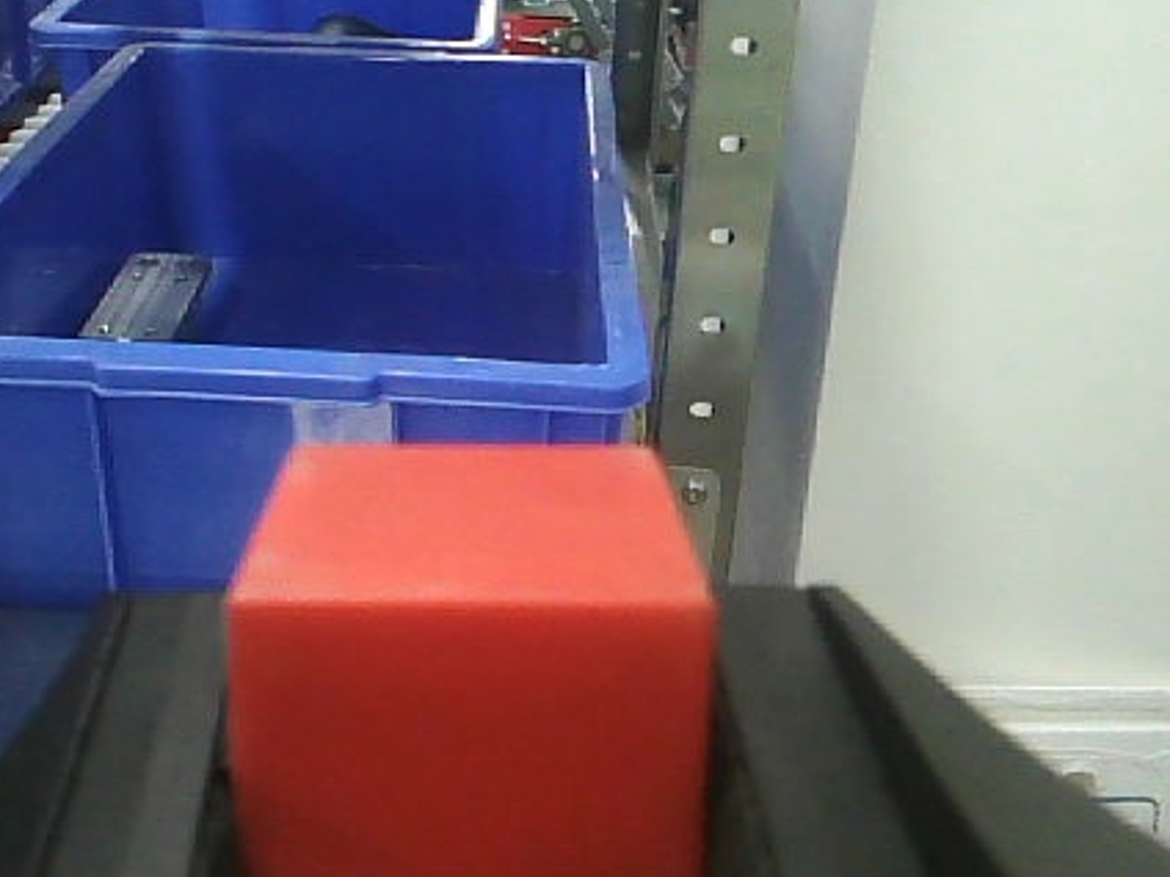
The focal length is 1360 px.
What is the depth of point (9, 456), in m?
0.608
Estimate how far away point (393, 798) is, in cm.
8.9
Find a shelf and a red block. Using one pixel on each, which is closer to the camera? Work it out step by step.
Shelf: pixel (757, 111), depth ≈ 68.1 cm
Red block: pixel (473, 693), depth ≈ 8.6 cm
Comparison: 8.6 < 68.1
Closer: red block
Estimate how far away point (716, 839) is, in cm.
9.0
